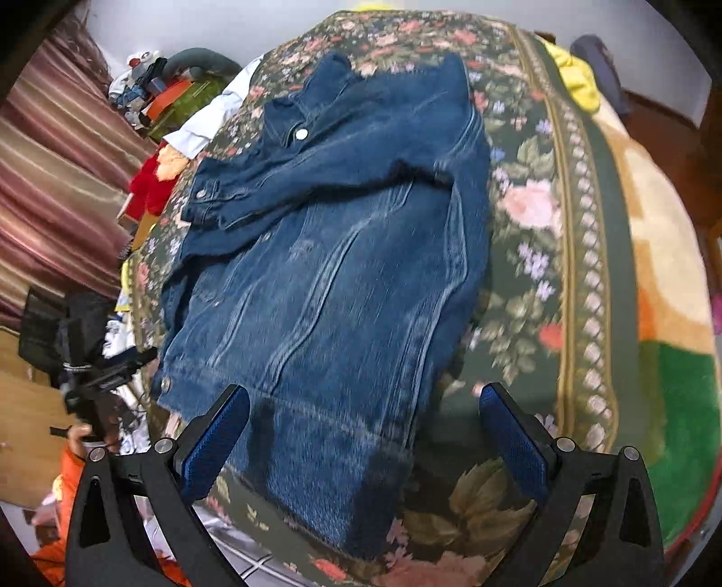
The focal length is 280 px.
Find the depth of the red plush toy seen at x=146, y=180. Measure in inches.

approx. 20.9 inches

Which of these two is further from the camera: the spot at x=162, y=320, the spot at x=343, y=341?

the spot at x=162, y=320

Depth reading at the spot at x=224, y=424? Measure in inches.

approx. 3.3 inches

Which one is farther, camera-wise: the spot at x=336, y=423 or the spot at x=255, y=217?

the spot at x=255, y=217

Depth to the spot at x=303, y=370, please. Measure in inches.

approx. 5.1 inches

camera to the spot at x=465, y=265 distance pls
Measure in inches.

approx. 5.8 inches

